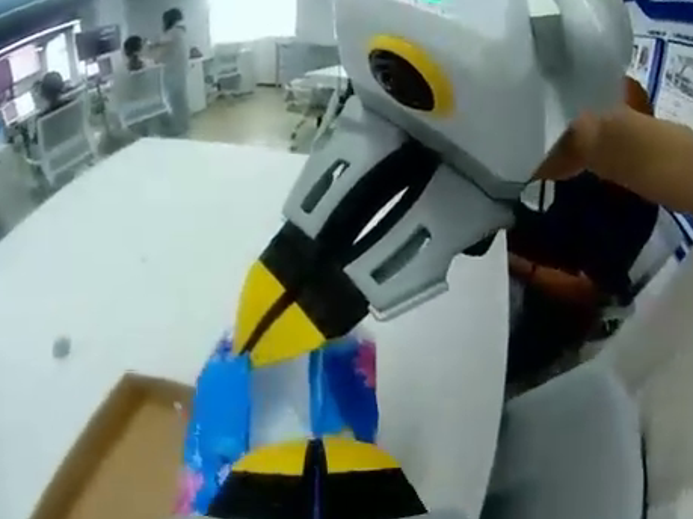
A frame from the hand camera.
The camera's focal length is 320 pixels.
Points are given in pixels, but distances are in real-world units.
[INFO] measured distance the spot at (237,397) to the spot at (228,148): 0.86 m
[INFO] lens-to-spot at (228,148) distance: 0.83 m
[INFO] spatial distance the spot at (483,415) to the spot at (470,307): 0.18 m
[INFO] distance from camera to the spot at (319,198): 0.14 m
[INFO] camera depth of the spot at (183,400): 0.24 m
